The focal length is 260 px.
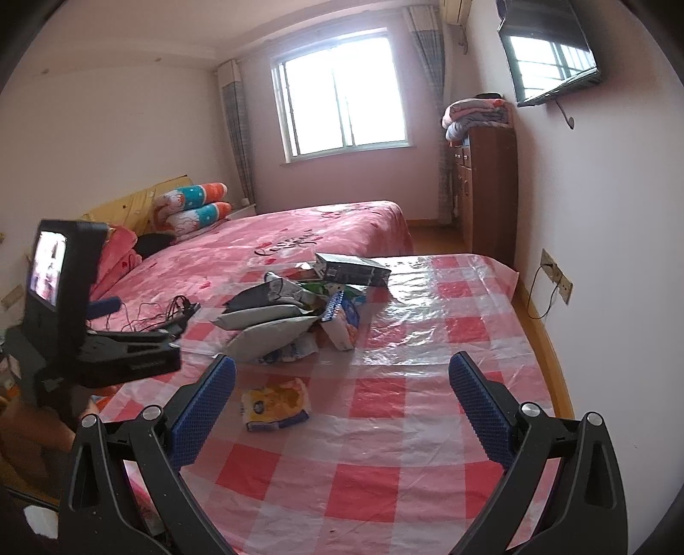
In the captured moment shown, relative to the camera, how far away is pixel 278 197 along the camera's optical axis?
303.8cm

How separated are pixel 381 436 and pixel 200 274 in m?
1.086

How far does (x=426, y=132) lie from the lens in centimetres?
223.9

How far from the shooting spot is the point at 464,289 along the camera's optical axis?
16.76 inches

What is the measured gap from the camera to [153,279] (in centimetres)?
116.2

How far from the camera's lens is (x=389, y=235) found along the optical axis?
1397 mm

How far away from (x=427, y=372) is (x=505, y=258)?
5.248ft

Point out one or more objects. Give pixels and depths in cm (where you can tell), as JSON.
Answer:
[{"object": "dark box", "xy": [353, 269], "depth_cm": 43.9}, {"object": "crumpled yellow wrapper", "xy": [276, 404], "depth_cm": 26.0}, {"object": "window", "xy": [342, 94]}, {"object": "red-and-white checked plastic cloth", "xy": [428, 384], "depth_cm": 26.9}]

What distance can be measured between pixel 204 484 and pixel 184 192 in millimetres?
2263

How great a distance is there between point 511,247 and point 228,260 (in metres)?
1.676

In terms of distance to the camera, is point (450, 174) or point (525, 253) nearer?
point (525, 253)

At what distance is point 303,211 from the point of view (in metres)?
1.919

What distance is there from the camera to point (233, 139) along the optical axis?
2707 millimetres

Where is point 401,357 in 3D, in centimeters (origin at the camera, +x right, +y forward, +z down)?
(7.1, 31.5, 9.4)

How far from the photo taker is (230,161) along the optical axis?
9.405 feet

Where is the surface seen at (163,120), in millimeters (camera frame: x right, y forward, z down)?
(-1907, 1884, -1708)

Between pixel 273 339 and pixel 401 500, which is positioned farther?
pixel 273 339

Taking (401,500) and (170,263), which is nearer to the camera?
(401,500)
